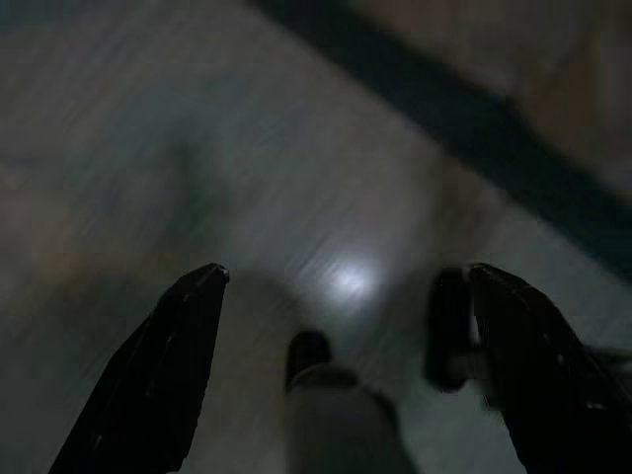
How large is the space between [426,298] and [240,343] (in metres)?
0.295

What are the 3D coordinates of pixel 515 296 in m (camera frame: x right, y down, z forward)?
(0.042, 0.013, 0.085)

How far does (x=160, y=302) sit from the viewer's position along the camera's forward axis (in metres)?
0.080

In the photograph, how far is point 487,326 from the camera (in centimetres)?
10.1

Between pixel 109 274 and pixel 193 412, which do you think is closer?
pixel 193 412

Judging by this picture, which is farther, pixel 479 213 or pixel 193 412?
pixel 479 213

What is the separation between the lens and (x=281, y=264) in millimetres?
611

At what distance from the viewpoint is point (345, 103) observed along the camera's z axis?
0.617 m

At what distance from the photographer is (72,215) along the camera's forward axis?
590 millimetres

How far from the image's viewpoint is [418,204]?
0.628m

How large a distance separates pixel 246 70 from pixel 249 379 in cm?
47.2

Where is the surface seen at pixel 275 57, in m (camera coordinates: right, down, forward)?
(-0.070, -0.275, 0.613)

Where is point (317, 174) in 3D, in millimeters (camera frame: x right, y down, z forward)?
(-5, -95, 615)

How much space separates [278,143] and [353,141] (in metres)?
0.114

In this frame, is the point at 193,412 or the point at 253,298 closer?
the point at 193,412

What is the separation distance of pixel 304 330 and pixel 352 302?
84 millimetres

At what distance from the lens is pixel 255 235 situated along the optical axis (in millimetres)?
609

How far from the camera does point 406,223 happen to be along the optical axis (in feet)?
2.057

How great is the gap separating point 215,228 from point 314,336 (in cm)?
22.1

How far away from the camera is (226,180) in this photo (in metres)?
0.605

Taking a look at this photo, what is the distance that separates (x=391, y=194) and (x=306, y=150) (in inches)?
5.81
